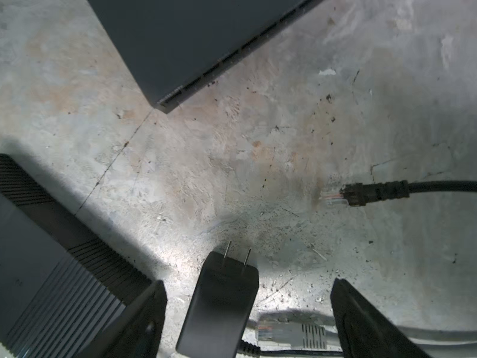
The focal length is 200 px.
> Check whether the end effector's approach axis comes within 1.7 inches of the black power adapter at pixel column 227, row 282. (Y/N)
Y
